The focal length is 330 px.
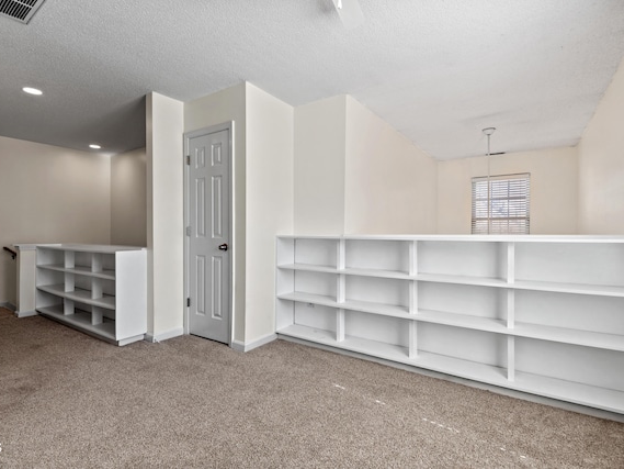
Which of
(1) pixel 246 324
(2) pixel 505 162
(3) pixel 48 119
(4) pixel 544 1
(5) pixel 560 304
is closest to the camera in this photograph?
(4) pixel 544 1

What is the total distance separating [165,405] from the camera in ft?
6.81

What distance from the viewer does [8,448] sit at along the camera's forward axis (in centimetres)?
167

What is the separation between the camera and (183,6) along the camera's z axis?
199cm

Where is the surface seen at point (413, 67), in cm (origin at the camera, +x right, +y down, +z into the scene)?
(84, -137, 268)

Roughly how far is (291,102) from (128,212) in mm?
3764

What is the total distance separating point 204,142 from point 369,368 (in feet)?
8.75

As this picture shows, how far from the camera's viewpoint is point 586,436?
5.77 ft

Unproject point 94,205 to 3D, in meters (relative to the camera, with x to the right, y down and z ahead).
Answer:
(-3.80, -0.50, 5.77)

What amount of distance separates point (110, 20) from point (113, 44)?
1.02 ft

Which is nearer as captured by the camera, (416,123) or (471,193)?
(416,123)

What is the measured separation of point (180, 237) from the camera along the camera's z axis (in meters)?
3.52

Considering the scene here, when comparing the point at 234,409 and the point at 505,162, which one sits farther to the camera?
the point at 505,162

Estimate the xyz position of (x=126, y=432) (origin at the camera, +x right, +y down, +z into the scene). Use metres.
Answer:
(-1.01, 1.08, 1.80)

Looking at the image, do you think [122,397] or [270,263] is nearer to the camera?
[122,397]

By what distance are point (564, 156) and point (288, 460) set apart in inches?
247

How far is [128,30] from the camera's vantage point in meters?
2.23

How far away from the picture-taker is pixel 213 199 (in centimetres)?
330

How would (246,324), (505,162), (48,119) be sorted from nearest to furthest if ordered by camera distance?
(246,324), (48,119), (505,162)

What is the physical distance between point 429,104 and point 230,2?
7.76 ft

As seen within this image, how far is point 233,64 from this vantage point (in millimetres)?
2676

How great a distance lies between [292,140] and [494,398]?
2.92 metres

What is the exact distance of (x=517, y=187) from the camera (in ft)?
19.6
